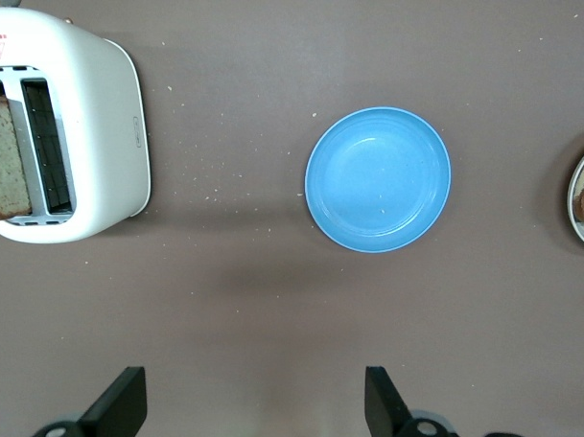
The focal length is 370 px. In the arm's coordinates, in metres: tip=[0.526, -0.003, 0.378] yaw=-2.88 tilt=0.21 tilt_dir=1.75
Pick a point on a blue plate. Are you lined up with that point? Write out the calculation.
Blue plate: at (378, 174)
Where the gripper would land: (277, 197)
Error right in the image ≈ 0.142 m
Error up in the image ≈ 0.030 m
Image right, in the arm's axes = (cos(yaw), sin(yaw)) = (cos(-2.88), sin(-2.88)) = (-0.966, -0.259)
Image up, in the arm's axes = (-sin(yaw), cos(yaw)) = (0.259, -0.966)
Move = error right × image right + error up × image up = 0.142 × (-0.966, -0.259) + 0.030 × (0.259, -0.966) = (-0.129, -0.066) m
Target = tip + move = (0.526, -0.003) + (-0.129, -0.066) = (0.397, -0.069) m
Distance to move = √((-0.129)² + (-0.066)²) = 0.145 m
Lined up (within 0.02 m)? 0.145 ≥ 0.02, so no
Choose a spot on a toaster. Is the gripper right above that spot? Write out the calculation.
Toaster: at (67, 80)
Where the gripper would land: (277, 197)
Error right in the image ≈ -0.188 m
Error up in the image ≈ 0.147 m
Image right, in the arm's axes = (cos(yaw), sin(yaw)) = (cos(-2.88), sin(-2.88)) = (-0.966, -0.259)
Image up, in the arm's axes = (-sin(yaw), cos(yaw)) = (0.259, -0.966)
Move = error right × image right + error up × image up = -0.188 × (-0.966, -0.259) + 0.147 × (0.259, -0.966) = (0.220, -0.093) m
Target = tip + move = (0.526, -0.003) + (0.220, -0.093) = (0.746, -0.096) m
Distance to move = √(0.220² + (-0.093)²) = 0.239 m
Lined up (within 0.02 m)? 0.239 ≥ 0.02, so no
